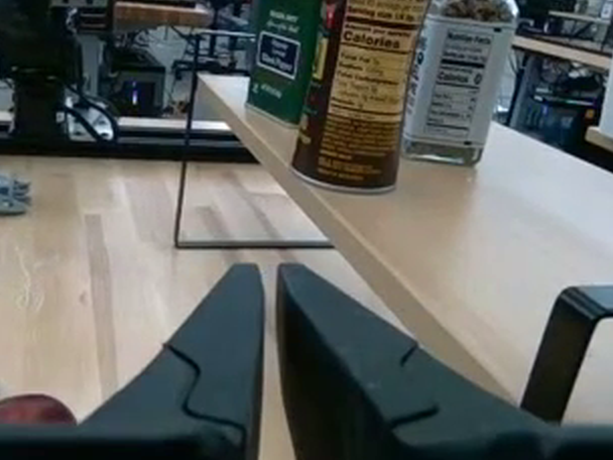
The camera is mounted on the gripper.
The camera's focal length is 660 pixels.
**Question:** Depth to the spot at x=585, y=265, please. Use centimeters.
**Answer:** about 25 cm

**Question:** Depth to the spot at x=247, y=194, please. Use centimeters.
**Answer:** about 68 cm

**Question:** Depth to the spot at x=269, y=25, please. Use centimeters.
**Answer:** about 39 cm

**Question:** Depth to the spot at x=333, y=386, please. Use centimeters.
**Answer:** about 8 cm

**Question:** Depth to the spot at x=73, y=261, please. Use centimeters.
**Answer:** about 49 cm

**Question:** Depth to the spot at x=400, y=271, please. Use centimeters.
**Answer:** about 22 cm

